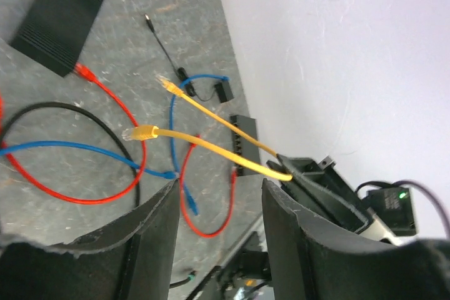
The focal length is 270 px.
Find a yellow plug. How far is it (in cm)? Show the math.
Pixel: (169, 85)
Opposite edges: (156, 76), (182, 95)
Size in the image = √((182 − 156)² + (95 − 76)²) = 32 px
True size ≈ 6.2 cm
Depth = focal length × true size / size in the image = 270 × 6.2 / 32 = 52.3 cm
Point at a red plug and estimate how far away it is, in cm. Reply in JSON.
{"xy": [82, 70], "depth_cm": 36.9}
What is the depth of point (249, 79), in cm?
81.9
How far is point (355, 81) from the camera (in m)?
0.696
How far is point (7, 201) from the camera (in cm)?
29.3
